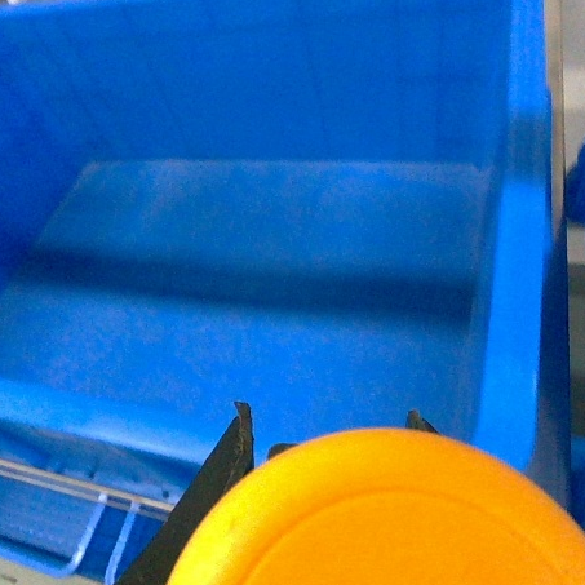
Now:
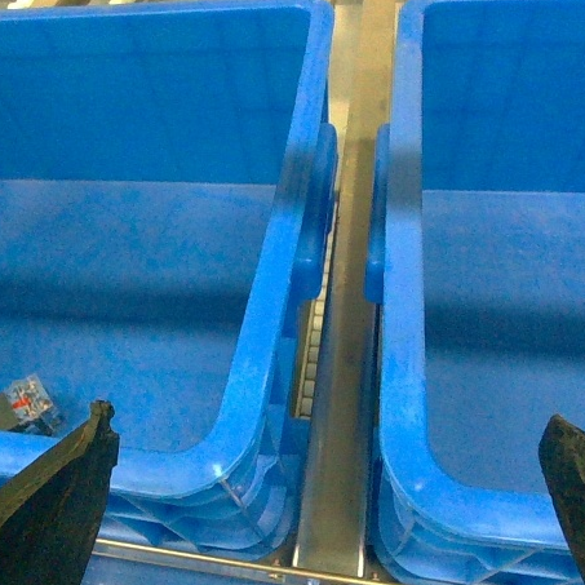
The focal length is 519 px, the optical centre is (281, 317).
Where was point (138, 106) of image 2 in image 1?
[294, 80]
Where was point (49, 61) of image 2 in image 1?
[208, 35]
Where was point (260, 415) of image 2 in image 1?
[533, 426]
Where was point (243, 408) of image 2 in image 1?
[512, 417]
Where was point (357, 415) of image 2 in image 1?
[548, 419]
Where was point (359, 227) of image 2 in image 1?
hidden
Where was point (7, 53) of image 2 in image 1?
[166, 30]
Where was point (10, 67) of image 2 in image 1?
[168, 44]
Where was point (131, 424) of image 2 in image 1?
[288, 413]
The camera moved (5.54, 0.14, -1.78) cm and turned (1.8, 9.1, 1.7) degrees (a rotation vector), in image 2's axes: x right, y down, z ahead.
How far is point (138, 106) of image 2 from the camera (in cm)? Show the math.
Same point in image 1: (294, 80)
Lens distortion: small
Corrected for the turn = (294, 80) rotated by (-1.8, -9.1, -1.7) degrees = (205, 98)
Shift in x = 205 − 138 = 67 px
Pixels from centre = 205 − 281 = -76 px
Depth = (focal length × move right − pixels from centre × move ahead) ÷ shift = (519 × 5.54 − (-76) × (-1.78)) ÷ 67 = (2875.26 − 135.28) ÷ 67 = 2739.98 ÷ 67 = 40.9 cm
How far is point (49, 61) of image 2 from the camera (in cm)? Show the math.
Same point in image 1: (208, 35)
Lens distortion: small
Corrected for the turn = (208, 35) rotated by (-1.8, -9.1, -1.7) degrees = (115, 49)
Shift in x = 115 − 49 = 66 px
Pixels from centre = 115 − 281 = -166 px
Depth = (focal length × move right − pixels from centre × move ahead) ÷ shift = (519 × 5.54 − (-166) × (-1.78)) ÷ 66 = (2875.26 − 295.48) ÷ 66 = 2579.78 ÷ 66 = 39.1 cm
